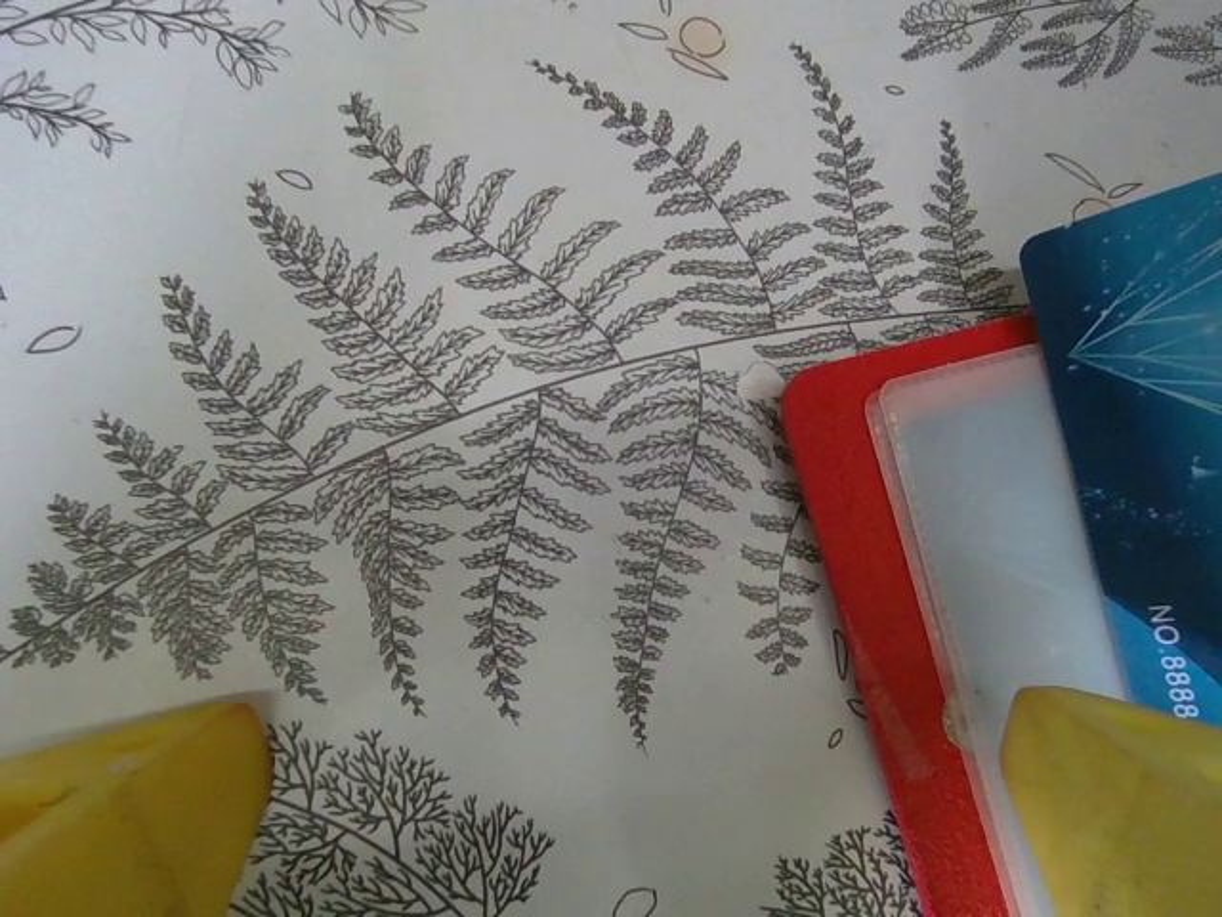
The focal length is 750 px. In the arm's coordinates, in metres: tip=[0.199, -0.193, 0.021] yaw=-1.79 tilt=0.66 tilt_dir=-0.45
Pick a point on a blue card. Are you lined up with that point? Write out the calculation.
Blue card: pixel (1121, 281)
Spot straight below the gripper: (619, 720)
Error right in the image ~ 0.066 m
Error up in the image ~ 0.058 m
Image right, in the arm's axes = (cos(yaw), sin(yaw)) = (cos(-1.79), sin(-1.79)) = (-0.217, -0.976)
Image up, in the arm's axes = (-sin(yaw), cos(yaw)) = (0.976, -0.217)
Move = error right * image right + error up * image up = 0.066 * (-0.217, -0.976) + 0.058 * (0.976, -0.217) = (0.042, -0.077) m
Target = tip + move = (0.199, -0.193) + (0.042, -0.077) = (0.241, -0.270) m
Distance to move = sqrt(0.042**2 + (-0.077)**2) = 0.088 m
Lined up (within 0.02 m)? 0.088 >= 0.02, so no
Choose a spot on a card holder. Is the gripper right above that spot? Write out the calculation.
Card holder: pixel (969, 447)
Spot straight below the gripper: (619, 720)
Error right in the image ~ 0.051 m
Error up in the image ~ 0.038 m
Image right, in the arm's axes = (cos(yaw), sin(yaw)) = (cos(-1.79), sin(-1.79)) = (-0.217, -0.976)
Image up, in the arm's axes = (-sin(yaw), cos(yaw)) = (0.976, -0.217)
Move = error right * image right + error up * image up = 0.051 * (-0.217, -0.976) + 0.038 * (0.976, -0.217) = (0.026, -0.058) m
Target = tip + move = (0.199, -0.193) + (0.026, -0.058) = (0.225, -0.251) m
Distance to move = sqrt(0.026**2 + (-0.058)**2) = 0.064 m
Lined up (within 0.02 m)? 0.064 >= 0.02, so no
